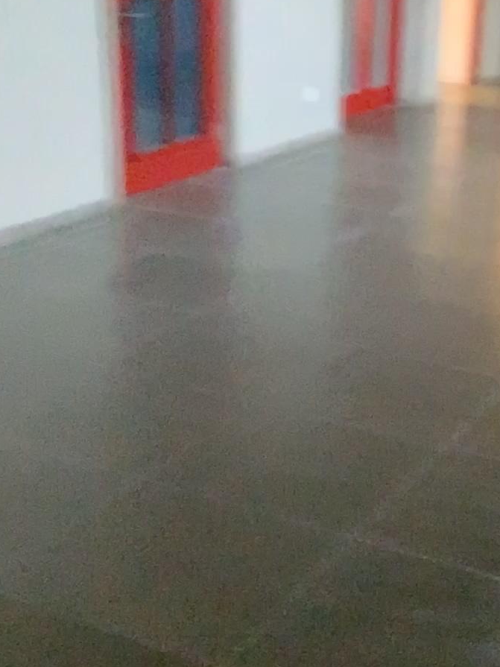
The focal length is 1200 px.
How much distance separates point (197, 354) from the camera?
4.45m

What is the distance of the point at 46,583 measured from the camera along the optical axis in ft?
9.80

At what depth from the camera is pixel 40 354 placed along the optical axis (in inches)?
174

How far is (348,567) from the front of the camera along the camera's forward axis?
306cm

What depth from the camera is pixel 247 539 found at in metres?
3.21

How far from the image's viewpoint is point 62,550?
3.14 m

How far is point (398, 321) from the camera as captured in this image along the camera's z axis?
15.8 feet
